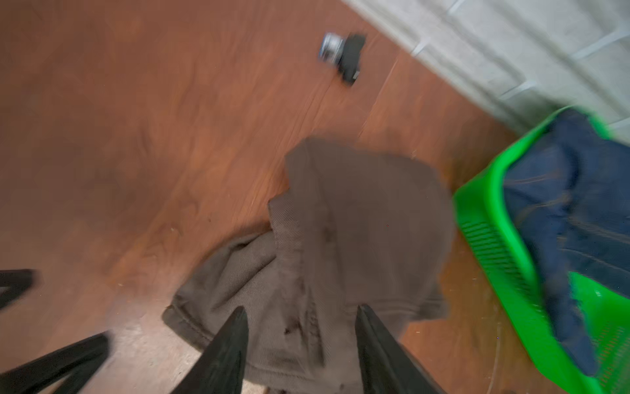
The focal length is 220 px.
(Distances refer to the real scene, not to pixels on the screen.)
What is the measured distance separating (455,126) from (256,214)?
38.0 cm

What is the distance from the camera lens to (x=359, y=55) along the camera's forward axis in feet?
1.133

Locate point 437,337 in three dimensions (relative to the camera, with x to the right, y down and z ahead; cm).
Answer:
(19.3, 19.6, 32.5)

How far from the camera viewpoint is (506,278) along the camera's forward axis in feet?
1.023

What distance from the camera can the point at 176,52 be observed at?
30.2cm

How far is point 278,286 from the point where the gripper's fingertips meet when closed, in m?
0.148

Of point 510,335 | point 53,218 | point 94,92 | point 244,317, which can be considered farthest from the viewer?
point 510,335

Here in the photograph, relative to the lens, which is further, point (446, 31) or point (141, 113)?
point (446, 31)

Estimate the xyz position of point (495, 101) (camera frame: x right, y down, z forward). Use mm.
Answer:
(348, -160, 405)

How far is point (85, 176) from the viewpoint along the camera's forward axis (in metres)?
0.255

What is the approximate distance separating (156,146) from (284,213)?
185mm

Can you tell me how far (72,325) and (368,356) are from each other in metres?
0.317

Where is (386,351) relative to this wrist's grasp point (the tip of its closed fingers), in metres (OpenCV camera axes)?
(0.024, -0.005, -0.027)

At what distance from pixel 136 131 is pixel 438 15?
0.464m

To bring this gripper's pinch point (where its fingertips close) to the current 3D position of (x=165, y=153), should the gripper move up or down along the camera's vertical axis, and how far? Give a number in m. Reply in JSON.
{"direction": "up", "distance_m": 0.100}

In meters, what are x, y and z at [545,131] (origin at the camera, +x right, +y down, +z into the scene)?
(0.304, -0.075, 0.280)

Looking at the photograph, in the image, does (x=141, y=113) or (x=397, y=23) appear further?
(x=397, y=23)

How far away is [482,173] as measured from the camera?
0.297 meters

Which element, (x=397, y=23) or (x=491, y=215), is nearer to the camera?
(x=491, y=215)

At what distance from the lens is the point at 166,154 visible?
0.916ft

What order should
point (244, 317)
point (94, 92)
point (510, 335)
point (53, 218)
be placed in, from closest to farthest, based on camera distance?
point (244, 317) → point (53, 218) → point (94, 92) → point (510, 335)

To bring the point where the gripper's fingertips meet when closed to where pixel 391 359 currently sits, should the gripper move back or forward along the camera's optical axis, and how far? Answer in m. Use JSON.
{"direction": "back", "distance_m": 0.029}

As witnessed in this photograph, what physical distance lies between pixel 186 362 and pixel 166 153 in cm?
23.1

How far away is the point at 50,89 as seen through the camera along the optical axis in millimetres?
260

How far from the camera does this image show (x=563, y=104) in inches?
14.24

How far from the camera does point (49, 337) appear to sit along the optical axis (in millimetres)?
226

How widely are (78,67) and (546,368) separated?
75.5 cm
